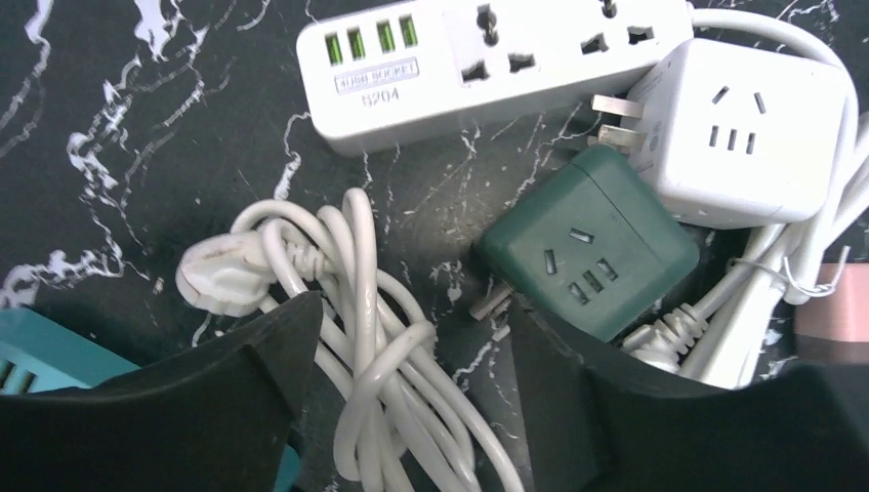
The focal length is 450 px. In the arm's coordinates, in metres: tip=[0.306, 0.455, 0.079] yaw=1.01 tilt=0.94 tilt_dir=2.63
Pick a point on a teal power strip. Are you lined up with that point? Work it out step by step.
Teal power strip: pixel (49, 359)
Where the gripper would land, going straight down: (424, 296)
Gap right in the image ≈ -0.152 m
Gap up in the image ≈ -0.025 m
Image right, in the arm's axes = (cos(yaw), sin(yaw)) = (cos(1.01), sin(1.01)) = (0.532, 0.847)
Image up, in the arm's axes = (-sin(yaw), cos(yaw)) = (-0.847, 0.532)
Move = gap right × image right + gap up × image up = -0.152 × (0.532, 0.847) + (-0.025) × (-0.847, 0.532) = (-0.060, -0.142) m
Target = tip + move = (0.306, 0.455) + (-0.060, -0.142) = (0.246, 0.313) m
Length of the move = √((-0.060)² + (-0.142)²) = 0.154 m
Lined up (within 0.02 m)? 0.154 ≥ 0.02, so no
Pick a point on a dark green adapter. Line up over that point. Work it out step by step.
Dark green adapter: pixel (589, 248)
Where the gripper would land, going straight down: (424, 296)
Gap right in the image ≈ 0.059 m
Gap up in the image ≈ 0.018 m
Image right, in the arm's axes = (cos(yaw), sin(yaw)) = (cos(1.01), sin(1.01)) = (0.532, 0.847)
Image up, in the arm's axes = (-sin(yaw), cos(yaw)) = (-0.847, 0.532)
Move = gap right × image right + gap up × image up = 0.059 × (0.532, 0.847) + 0.018 × (-0.847, 0.532) = (0.016, 0.060) m
Target = tip + move = (0.306, 0.455) + (0.016, 0.060) = (0.322, 0.515) m
Length of the move = √(0.016² + 0.060²) = 0.062 m
Lined up before moving (within 0.02 m)? 0.062 ≥ 0.02, so no
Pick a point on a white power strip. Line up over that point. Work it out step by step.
White power strip: pixel (423, 69)
Where the gripper would land, going straight down: (424, 296)
Gap right in the image ≈ 0.002 m
Gap up in the image ≈ 0.092 m
Image right, in the arm's axes = (cos(yaw), sin(yaw)) = (cos(1.01), sin(1.01)) = (0.532, 0.847)
Image up, in the arm's axes = (-sin(yaw), cos(yaw)) = (-0.847, 0.532)
Move = gap right × image right + gap up × image up = 0.002 × (0.532, 0.847) + 0.092 × (-0.847, 0.532) = (-0.077, 0.051) m
Target = tip + move = (0.306, 0.455) + (-0.077, 0.051) = (0.229, 0.506) m
Length of the move = √((-0.077)² + 0.051²) = 0.092 m
Lined up before moving (within 0.02 m)? 0.092 ≥ 0.02, so no
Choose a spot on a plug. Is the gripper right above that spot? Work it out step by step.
Plug: pixel (737, 120)
Where the gripper would land, going straight down: (424, 296)
Gap right in the image ≈ 0.111 m
Gap up in the image ≈ 0.062 m
Image right, in the arm's axes = (cos(yaw), sin(yaw)) = (cos(1.01), sin(1.01)) = (0.532, 0.847)
Image up, in the arm's axes = (-sin(yaw), cos(yaw)) = (-0.847, 0.532)
Move = gap right × image right + gap up × image up = 0.111 × (0.532, 0.847) + 0.062 × (-0.847, 0.532) = (0.007, 0.127) m
Target = tip + move = (0.306, 0.455) + (0.007, 0.127) = (0.313, 0.582) m
Length of the move = √(0.007² + 0.127²) = 0.127 m
Lined up (within 0.02 m)? 0.127 ≥ 0.02, so no
